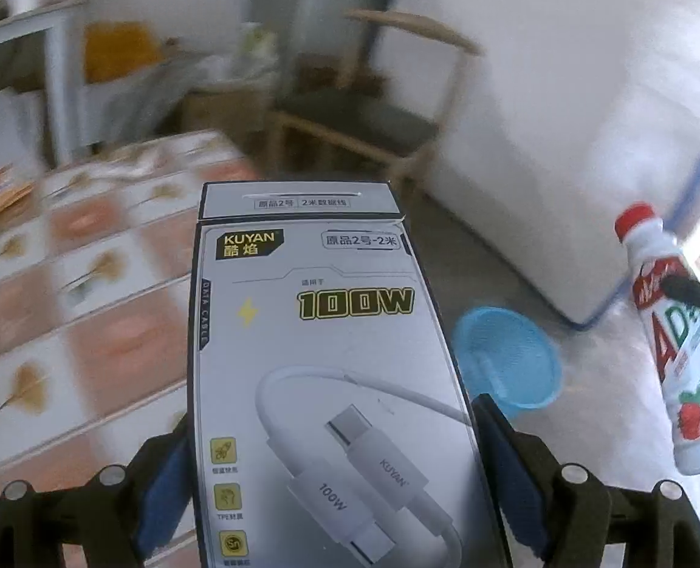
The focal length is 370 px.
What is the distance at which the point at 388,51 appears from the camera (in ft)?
5.04

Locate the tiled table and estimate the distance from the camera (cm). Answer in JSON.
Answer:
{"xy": [58, 306], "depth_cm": 25.1}

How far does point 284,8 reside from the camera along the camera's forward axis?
1.44 metres

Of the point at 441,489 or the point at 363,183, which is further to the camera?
the point at 363,183

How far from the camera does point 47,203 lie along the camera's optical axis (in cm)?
34.2

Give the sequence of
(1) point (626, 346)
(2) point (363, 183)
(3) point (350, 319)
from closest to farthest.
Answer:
(3) point (350, 319) < (2) point (363, 183) < (1) point (626, 346)

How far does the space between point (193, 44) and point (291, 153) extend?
3.414 ft

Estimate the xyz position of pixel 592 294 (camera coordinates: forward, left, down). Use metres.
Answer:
(1.093, -0.835, 0.023)

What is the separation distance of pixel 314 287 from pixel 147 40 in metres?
1.86

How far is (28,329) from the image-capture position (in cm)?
22.6

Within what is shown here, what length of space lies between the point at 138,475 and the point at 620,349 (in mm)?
1565

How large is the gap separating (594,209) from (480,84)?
627 millimetres

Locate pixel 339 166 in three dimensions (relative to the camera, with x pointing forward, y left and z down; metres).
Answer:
(1.573, 0.042, -0.511)

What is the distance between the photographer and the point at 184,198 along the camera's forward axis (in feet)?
1.31

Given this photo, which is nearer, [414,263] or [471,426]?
[471,426]

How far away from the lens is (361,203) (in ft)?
0.48

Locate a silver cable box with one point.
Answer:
(337, 404)

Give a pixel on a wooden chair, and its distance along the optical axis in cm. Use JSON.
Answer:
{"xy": [386, 118], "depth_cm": 96.9}

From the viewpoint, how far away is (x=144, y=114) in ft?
3.58

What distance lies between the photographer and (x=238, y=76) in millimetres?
1433
